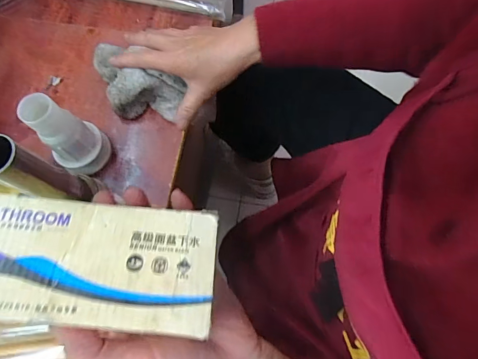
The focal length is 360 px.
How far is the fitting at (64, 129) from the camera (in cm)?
37.7
